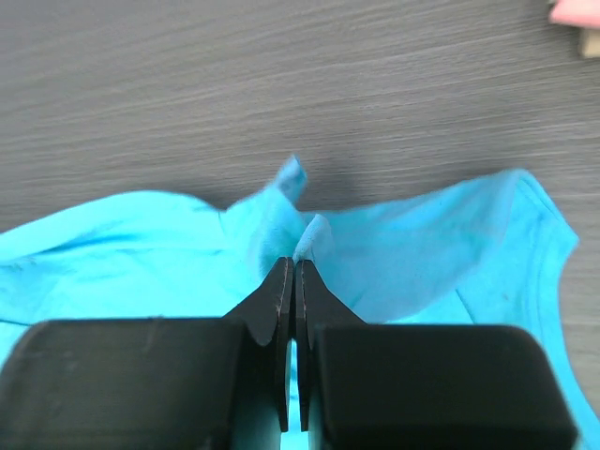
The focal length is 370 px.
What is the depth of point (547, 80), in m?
0.269
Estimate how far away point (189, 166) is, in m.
0.368
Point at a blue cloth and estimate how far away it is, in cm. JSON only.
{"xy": [472, 252], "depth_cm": 27.2}
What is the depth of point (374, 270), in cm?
29.4
